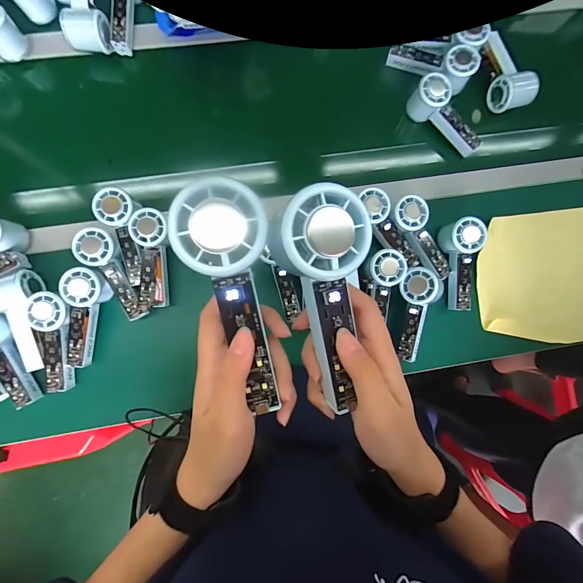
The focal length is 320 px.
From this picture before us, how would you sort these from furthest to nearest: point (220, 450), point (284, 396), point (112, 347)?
point (112, 347) → point (284, 396) → point (220, 450)

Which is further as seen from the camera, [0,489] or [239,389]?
[0,489]

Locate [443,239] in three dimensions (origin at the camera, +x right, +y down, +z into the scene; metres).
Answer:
(0.262, -0.090, 0.561)

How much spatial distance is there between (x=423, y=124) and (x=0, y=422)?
91.6 cm

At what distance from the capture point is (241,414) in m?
0.20

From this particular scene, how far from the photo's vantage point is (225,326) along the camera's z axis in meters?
0.21

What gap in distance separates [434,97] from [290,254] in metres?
0.52

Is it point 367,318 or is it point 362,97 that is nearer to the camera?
point 367,318

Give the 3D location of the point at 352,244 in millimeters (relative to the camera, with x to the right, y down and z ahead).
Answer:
(38, -29, 202)

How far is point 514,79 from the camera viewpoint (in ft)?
1.83

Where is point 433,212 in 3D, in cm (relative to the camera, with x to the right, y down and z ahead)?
(28.1, -15.7, 64.3)

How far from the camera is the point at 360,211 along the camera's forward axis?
7.99 inches

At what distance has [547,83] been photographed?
0.84 m

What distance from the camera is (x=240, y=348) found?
0.661 ft

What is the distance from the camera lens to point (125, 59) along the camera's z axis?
1.930ft

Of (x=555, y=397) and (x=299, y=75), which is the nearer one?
(x=299, y=75)

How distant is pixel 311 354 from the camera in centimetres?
24.6

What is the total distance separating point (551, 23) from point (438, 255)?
764 mm

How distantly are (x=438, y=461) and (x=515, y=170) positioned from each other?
62.7cm

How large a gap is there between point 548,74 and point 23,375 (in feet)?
4.29

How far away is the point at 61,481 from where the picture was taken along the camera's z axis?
112.8 cm

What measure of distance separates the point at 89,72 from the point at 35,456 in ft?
2.56

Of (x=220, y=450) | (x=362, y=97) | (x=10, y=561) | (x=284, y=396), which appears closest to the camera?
(x=220, y=450)
